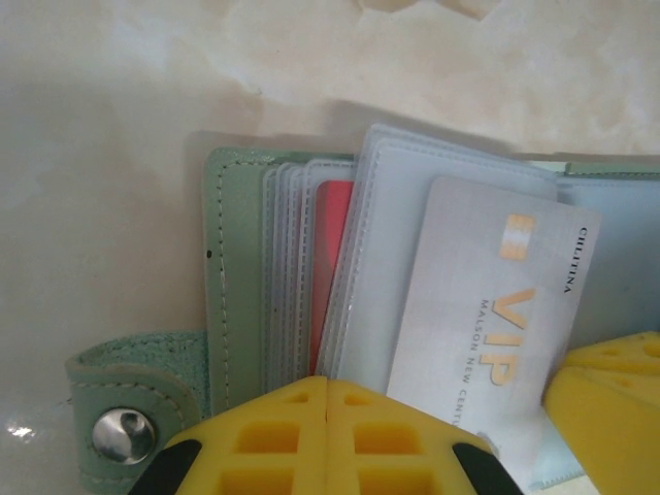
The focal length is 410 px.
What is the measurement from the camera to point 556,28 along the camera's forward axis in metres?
0.12

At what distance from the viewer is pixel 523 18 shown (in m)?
0.11

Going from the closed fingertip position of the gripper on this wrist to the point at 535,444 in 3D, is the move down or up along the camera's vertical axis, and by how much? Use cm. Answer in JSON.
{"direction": "down", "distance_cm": 2.2}

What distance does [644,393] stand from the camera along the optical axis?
9.2cm

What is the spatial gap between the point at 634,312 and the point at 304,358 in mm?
109

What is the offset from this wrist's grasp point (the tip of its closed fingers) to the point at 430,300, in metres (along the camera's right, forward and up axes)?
(0.024, 0.001, 0.023)

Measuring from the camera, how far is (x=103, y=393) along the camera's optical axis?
87 mm

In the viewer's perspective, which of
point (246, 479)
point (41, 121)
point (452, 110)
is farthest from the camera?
point (452, 110)

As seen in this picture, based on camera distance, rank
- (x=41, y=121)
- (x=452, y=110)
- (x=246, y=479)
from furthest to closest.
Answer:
(x=452, y=110) > (x=41, y=121) > (x=246, y=479)

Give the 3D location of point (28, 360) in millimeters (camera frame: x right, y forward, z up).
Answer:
(-61, 83, -23)

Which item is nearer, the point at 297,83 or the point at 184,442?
the point at 184,442

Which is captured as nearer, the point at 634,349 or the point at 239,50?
the point at 239,50

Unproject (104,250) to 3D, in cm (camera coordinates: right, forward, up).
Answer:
(-4.6, 8.5, 0.0)

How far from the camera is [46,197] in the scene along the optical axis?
0.265 ft

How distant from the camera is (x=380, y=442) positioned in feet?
0.23

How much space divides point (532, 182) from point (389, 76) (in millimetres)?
44

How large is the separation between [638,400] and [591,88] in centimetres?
9.0

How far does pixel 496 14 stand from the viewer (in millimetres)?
108

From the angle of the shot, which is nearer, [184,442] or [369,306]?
[184,442]

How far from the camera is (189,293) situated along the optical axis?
9.2cm

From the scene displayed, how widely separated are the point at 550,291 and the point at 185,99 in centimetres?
10.1

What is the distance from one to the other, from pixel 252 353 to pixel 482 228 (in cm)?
6.0

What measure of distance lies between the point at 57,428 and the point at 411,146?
9.8 cm

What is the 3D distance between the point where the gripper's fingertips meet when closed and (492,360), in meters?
0.04

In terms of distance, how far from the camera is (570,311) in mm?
109

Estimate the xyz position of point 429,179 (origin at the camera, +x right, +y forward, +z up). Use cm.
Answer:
(2.3, 8.9, 1.6)

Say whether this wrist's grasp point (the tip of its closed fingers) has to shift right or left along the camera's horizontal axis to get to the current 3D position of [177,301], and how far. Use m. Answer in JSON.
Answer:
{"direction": "left", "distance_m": 0.034}
